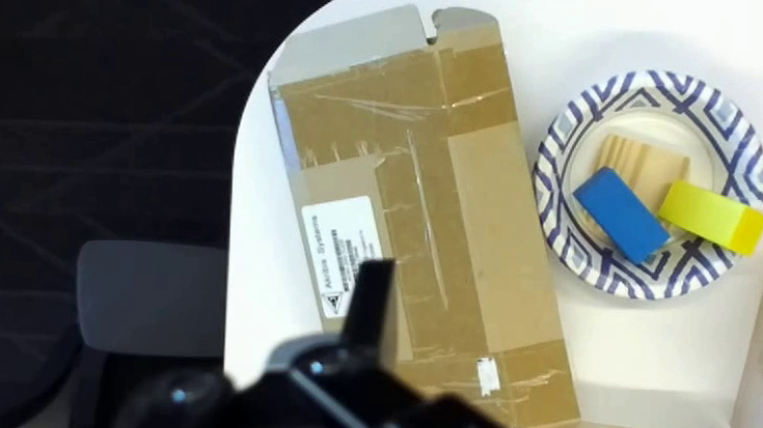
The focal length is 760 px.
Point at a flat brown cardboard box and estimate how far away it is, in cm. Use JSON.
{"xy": [434, 220], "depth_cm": 47.9}
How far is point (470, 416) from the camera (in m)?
0.095
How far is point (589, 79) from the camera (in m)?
0.531
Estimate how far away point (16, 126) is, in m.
1.401
